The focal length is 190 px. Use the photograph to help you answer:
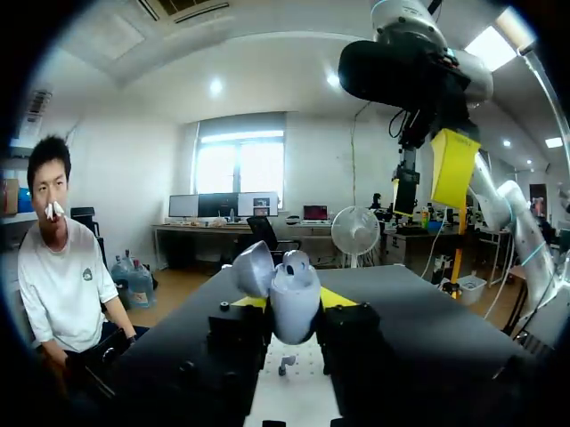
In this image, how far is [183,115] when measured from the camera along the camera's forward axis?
7.833 feet

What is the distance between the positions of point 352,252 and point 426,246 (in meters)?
0.76

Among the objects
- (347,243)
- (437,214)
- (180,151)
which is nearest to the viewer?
(347,243)

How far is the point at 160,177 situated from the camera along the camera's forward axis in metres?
2.38

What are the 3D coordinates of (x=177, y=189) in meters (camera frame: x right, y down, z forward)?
(-2.030, -0.503, 2.821)

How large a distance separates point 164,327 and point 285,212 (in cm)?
232.6

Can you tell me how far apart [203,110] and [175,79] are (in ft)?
2.89

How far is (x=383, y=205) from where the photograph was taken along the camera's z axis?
272.0 cm

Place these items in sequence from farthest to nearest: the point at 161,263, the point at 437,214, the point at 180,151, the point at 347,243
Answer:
the point at 180,151 → the point at 161,263 → the point at 437,214 → the point at 347,243

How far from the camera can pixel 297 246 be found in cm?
214.8

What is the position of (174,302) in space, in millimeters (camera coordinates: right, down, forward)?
(-1230, 872, 1506)

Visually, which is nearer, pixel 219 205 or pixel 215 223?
pixel 215 223

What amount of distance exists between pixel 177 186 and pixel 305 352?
3.39 m

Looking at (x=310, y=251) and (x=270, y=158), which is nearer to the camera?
(x=310, y=251)

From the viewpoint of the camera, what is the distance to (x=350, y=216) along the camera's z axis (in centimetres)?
119.4

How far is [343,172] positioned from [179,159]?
2.84 metres

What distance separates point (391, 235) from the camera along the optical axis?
1.55 meters

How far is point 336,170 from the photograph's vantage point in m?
2.79

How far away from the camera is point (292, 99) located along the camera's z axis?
2.35 m

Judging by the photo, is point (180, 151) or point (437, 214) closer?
point (437, 214)

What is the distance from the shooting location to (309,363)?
20.7cm

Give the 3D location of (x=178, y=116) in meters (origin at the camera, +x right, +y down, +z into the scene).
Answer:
(-1.942, -1.707, 2.399)

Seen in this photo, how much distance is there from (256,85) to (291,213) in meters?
1.87
